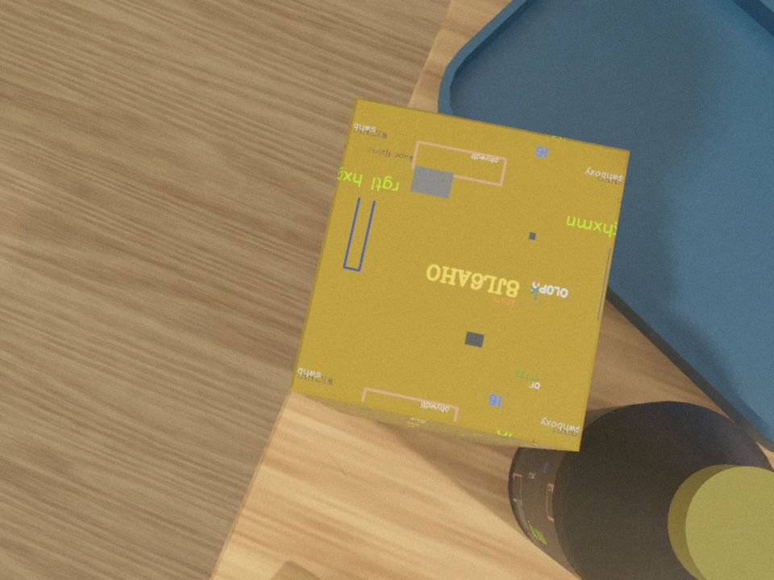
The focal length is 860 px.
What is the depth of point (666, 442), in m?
0.235
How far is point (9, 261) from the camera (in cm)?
114.1
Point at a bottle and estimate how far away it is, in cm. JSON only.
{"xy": [651, 497], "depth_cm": 22.4}
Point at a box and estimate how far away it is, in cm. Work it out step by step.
Position in the image: (462, 278)
Edges: (321, 250), (602, 306)
Apparent span = √((602 − 321)² + (306 − 250)²) = 287 px
Physical span ≈ 6.4 cm
Depth = focal length × physical span ÷ apparent span = 860 × 6.4 ÷ 287 = 19.2 cm
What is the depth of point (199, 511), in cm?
108.4
